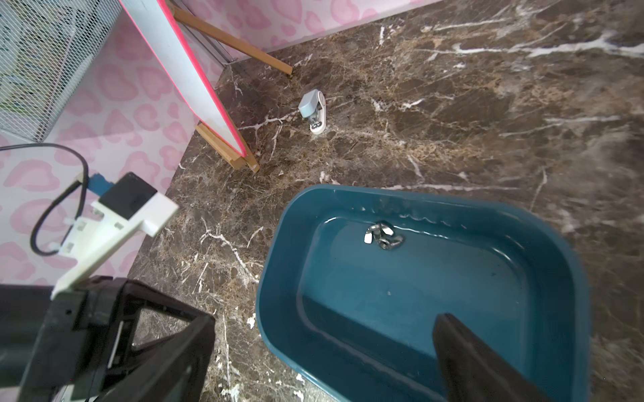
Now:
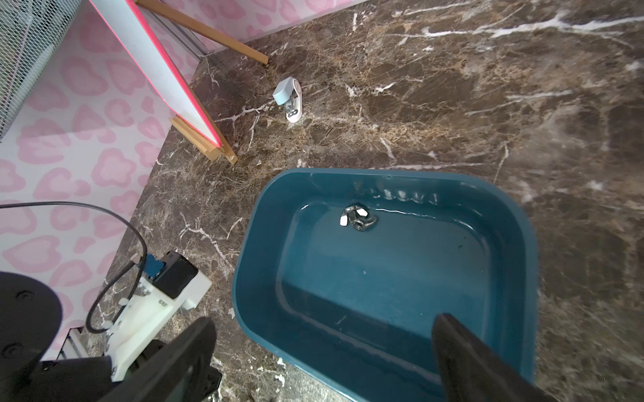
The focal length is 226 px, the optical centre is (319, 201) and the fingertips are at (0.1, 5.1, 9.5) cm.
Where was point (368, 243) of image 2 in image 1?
[394, 262]
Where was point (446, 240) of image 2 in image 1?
[478, 266]
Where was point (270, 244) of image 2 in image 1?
[293, 257]
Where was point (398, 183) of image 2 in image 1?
[428, 205]
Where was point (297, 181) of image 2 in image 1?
[320, 196]
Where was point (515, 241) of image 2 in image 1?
[560, 277]
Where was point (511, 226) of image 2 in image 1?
[557, 261]
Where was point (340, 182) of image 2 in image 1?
[365, 199]
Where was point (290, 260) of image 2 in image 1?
[311, 274]
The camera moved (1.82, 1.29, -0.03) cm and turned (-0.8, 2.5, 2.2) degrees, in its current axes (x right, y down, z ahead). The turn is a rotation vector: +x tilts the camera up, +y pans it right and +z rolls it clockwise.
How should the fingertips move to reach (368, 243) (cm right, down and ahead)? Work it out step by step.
In image 1: (394, 262)
Lens distortion: small
Corrected for the turn = (394, 262) rotated by (0.8, -2.5, -2.2) degrees = (385, 255)
Disparity in x = 385 − 368 = 17 px
Pixels from centre = 385 − 319 = 66 px
Depth = (focal length × move right − pixels from centre × move ahead) / disparity = (226 × 1.82 − 66 × (-0.03)) / 17 = (411.32 − (-1.98)) / 17 = 413.3 / 17 = 24.3 cm
Right of the camera ≈ 5.3 cm
Down from the camera ≈ 4.2 cm
From the fingertips = (right, down, depth) − fingertips = (5.3, 4.2, 24.3) − (0.1, 5.1, 9.5) = (5.2, -0.9, 14.8) cm
Would closing now pinch that exact spot? no
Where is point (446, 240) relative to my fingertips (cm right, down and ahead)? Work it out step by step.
In image 1: (478, 266)
Lens distortion: small
Corrected for the turn = (478, 266) rotated by (0.8, -2.5, -2.2) degrees = (465, 255)
Disparity in x = 465 − 446 = 19 px
Pixels from centre = 465 − 319 = 146 px
Depth = (focal length × move right − pixels from centre × move ahead) / disparity = (226 × 1.82 − 146 × (-0.03)) / 19 = (411.32 − (-4.38)) / 19 = 415.7 / 19 = 21.9 cm
Right of the camera ≈ 12.4 cm
Down from the camera ≈ 3.5 cm
From the fingertips = (right, down, depth) − fingertips = (12.4, 3.5, 21.9) − (0.1, 5.1, 9.5) = (12.3, -1.6, 12.4) cm
Would closing now pinch that exact spot? no
